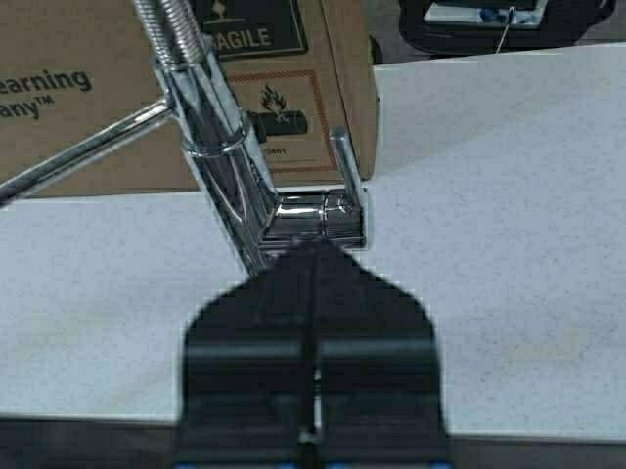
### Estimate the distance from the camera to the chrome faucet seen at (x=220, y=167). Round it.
Approx. 13 inches.

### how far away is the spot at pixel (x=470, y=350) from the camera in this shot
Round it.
Approx. 19 inches.

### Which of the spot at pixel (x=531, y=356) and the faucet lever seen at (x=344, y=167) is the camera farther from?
The spot at pixel (x=531, y=356).

